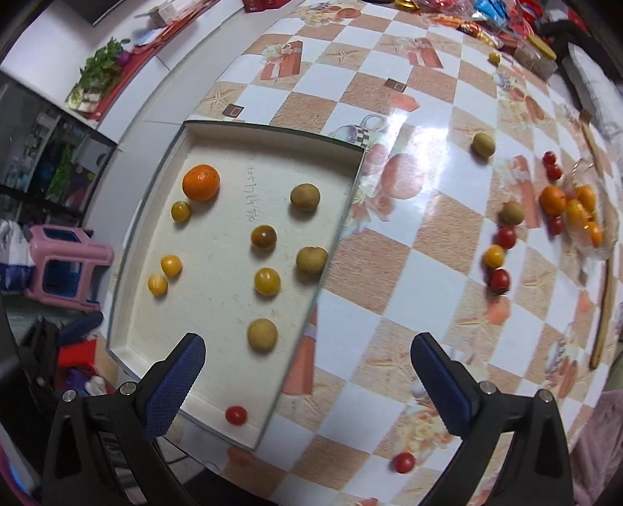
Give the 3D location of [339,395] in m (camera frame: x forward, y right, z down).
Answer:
(0.195, 0.026, 0.129)

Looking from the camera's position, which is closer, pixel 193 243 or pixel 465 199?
pixel 465 199

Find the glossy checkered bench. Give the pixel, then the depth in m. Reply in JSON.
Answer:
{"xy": [393, 273], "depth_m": 0.207}

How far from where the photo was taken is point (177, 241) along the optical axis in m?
0.237

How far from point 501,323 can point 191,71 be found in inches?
68.51

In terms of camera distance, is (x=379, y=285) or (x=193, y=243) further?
(x=193, y=243)

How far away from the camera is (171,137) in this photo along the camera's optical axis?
98.5 cm

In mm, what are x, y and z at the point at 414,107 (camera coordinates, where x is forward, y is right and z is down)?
(230, 119, -168)

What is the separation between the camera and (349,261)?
0.214 m

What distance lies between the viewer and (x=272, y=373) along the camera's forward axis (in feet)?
0.671

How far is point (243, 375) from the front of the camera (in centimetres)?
20.7

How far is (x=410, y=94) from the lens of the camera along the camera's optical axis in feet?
0.767

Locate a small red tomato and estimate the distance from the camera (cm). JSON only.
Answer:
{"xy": [236, 415], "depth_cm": 18.9}

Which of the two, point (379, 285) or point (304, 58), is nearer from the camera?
point (379, 285)

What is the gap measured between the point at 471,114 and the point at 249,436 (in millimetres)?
434

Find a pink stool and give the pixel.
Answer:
(65, 265)

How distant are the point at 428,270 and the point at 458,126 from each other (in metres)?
0.175

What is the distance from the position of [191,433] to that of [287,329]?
18.2 cm

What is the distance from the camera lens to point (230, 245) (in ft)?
0.744

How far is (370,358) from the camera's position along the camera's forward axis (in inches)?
7.77
